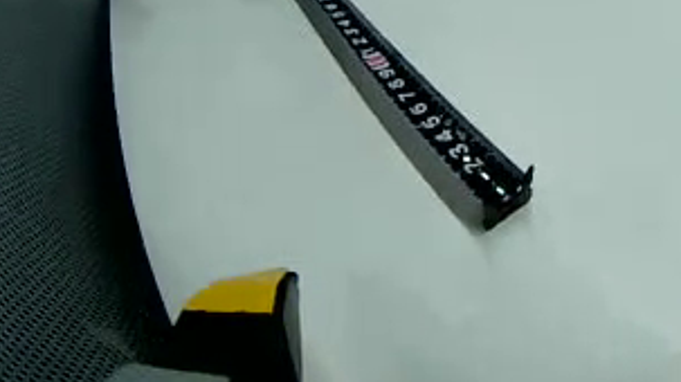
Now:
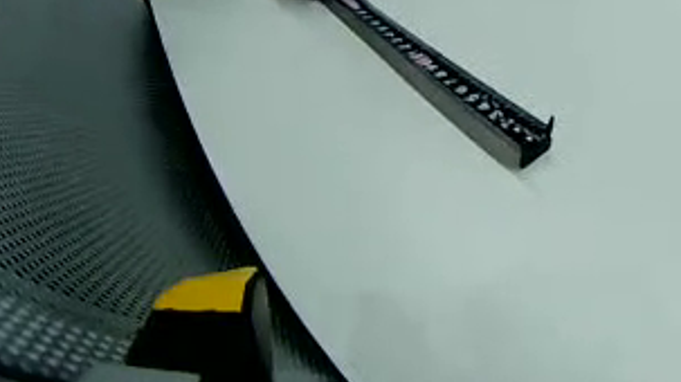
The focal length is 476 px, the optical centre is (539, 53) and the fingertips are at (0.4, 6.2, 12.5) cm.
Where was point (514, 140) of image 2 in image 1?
[479, 191]
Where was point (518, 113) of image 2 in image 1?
[488, 151]
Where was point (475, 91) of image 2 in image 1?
[437, 111]
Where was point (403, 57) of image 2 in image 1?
[356, 56]
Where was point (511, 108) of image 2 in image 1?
[480, 143]
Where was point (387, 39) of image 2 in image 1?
[341, 29]
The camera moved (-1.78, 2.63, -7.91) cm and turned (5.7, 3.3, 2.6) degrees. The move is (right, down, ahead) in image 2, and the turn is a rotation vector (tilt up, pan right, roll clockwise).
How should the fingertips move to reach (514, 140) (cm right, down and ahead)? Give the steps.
In image 1: (479, 191)
Lens distortion: small
Corrected for the turn = (479, 191) rotated by (-5.7, -3.3, -2.6) degrees = (456, 249)
Shift in y = 249 - 140 = 109 px
Pixels from centre = 249 - 53 = 196 px
Depth = (focal length * move down - pixels from centre * move ahead) / shift = (476 * 2.63 - 196 * (-7.91)) / 109 = (1251.88 - (-1550.36)) / 109 = 2802.24 / 109 = 25.7 cm
Right of the camera = (x - centre x) * depth / focal length = (514 - 539) * 25.7 / 476 = -1.3 cm
Down from the camera = (y - centre y) * depth / focal length = (140 - 53) * 25.7 / 476 = 4.7 cm
From the fingertips = (right, down, depth) - fingertips = (-1.3, 4.7, 25.7) - (0.4, 6.2, 12.5) = (-1.7, -1.5, 13.2) cm
Is that point where the fingertips would close? no
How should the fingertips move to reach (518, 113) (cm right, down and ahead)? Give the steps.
In image 1: (488, 151)
Lens distortion: small
Corrected for the turn = (488, 151) rotated by (-5.7, -3.3, -2.6) degrees = (464, 205)
Shift in y = 205 - 113 = 92 px
Pixels from centre = 205 - 53 = 152 px
Depth = (focal length * move down - pixels from centre * move ahead) / shift = (476 * 2.63 - 152 * (-7.91)) / 92 = (1251.88 - (-1202.32)) / 92 = 2454.2 / 92 = 26.7 cm
Right of the camera = (x - centre x) * depth / focal length = (518 - 539) * 26.7 / 476 = -1.2 cm
Down from the camera = (y - centre y) * depth / focal length = (113 - 53) * 26.7 / 476 = 3.4 cm
From the fingertips = (right, down, depth) - fingertips = (-1.2, 3.4, 26.7) - (0.4, 6.2, 12.5) = (-1.6, -2.8, 14.2) cm
Is that point where the fingertips would close? no
